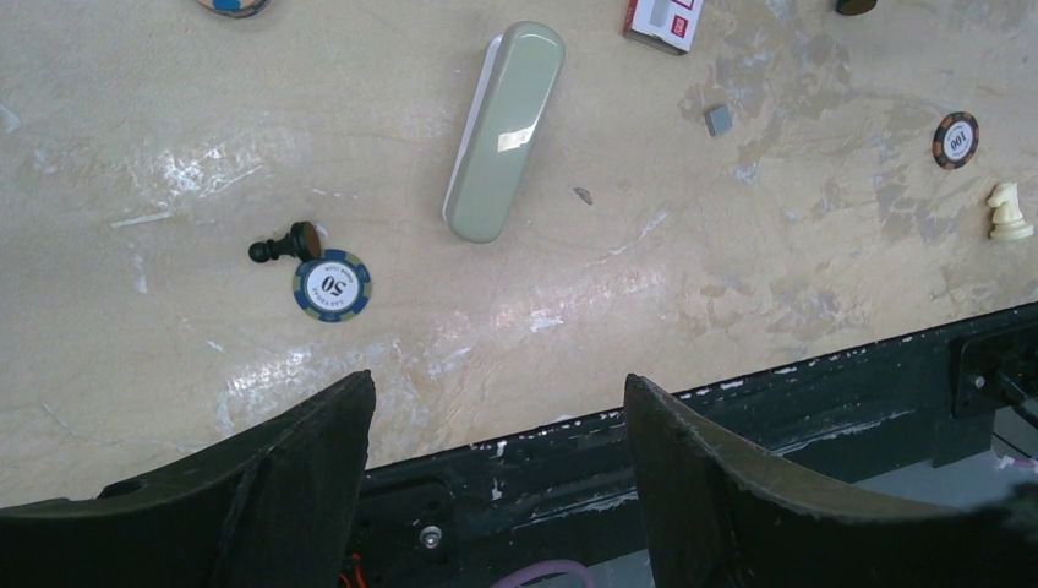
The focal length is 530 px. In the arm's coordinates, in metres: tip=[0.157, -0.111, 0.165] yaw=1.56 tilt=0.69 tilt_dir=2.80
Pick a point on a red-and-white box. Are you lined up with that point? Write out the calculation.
Red-and-white box: pixel (665, 30)
Going straight down, the gripper lands at: (437, 288)
Offset right in the image: about 0.123 m
Offset up in the image: about 0.142 m
Image right, in the arm's axes = (cos(yaw), sin(yaw)) = (cos(1.56), sin(1.56)) = (0.011, 1.000)
Image up, in the arm's axes = (-sin(yaw), cos(yaw)) = (-1.000, 0.011)
Move = offset right * image right + offset up * image up = 0.123 * (0.011, 1.000) + 0.142 * (-1.000, 0.011) = (-0.141, 0.125) m
Target = tip + move = (0.157, -0.111) + (-0.141, 0.125) = (0.016, 0.014) m
Length of the move = sqrt((-0.141)^2 + 0.125^2) = 0.188 m
Lined up (within 0.02 m)? 0.188 >= 0.02, so no
